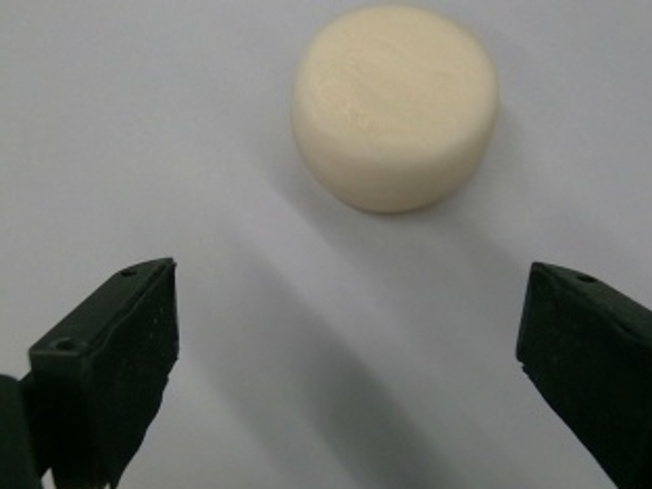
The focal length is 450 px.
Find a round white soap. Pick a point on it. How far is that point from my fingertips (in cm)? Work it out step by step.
Where the fingertips would meet: at (338, 284), depth ≈ 11.2 cm
Round white soap: at (394, 107), depth ≈ 13.3 cm
Ahead = object depth - fingertip depth = 13.3 - 11.2 = 2.1 cm
Right of the fingertips ≈ 1.8 cm
Down from the fingertips ≈ -5.1 cm
Total distance = sqrt(ahead^2 + right^2 + down^2) = sqrt(2.1^2 + 1.8^2 + (-5.1)^2) = 5.8 cm
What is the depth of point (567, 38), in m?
0.174
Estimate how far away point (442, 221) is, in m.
0.154
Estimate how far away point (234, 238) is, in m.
0.157
